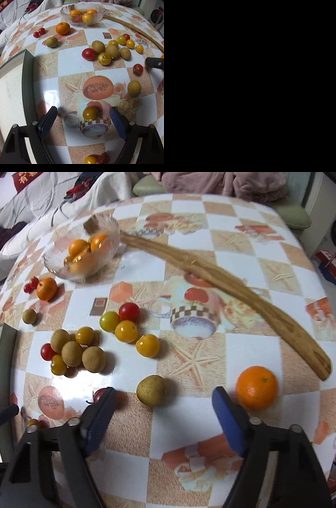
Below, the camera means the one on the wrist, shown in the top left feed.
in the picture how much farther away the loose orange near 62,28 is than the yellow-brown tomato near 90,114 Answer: 2.0 in
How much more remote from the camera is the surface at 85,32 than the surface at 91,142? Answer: 2.6 in
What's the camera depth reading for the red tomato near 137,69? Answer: 4.5 in
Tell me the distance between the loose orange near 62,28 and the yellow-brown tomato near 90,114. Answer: 7.3 in
